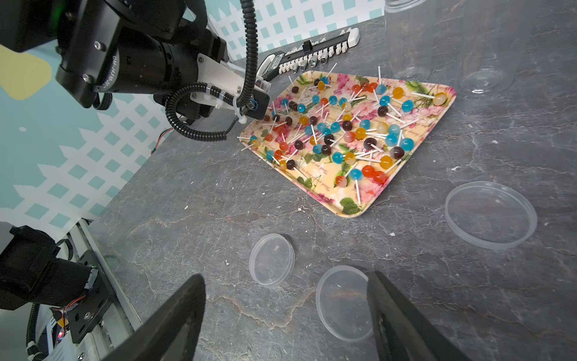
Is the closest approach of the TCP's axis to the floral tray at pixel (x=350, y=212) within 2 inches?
no
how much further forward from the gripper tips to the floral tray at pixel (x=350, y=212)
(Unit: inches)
The floral tray at pixel (x=350, y=212) is 5 inches ahead.
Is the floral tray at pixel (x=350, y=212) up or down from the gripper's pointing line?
In the gripper's frame, pointing straight at the floral tray at pixel (x=350, y=212) requires the gripper to move down.
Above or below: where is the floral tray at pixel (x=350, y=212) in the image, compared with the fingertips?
The floral tray at pixel (x=350, y=212) appears above the fingertips in the image.
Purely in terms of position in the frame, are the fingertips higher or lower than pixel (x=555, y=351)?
The fingertips are higher in the frame.
